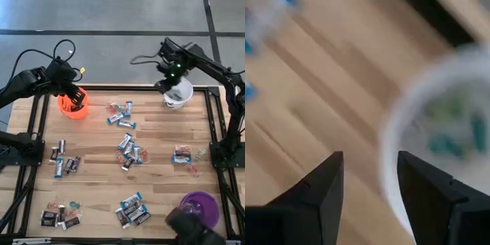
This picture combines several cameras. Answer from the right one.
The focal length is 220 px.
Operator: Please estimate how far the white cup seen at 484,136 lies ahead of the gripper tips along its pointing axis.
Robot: ~12.2 cm
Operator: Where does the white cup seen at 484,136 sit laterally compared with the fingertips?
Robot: 13.1 cm right
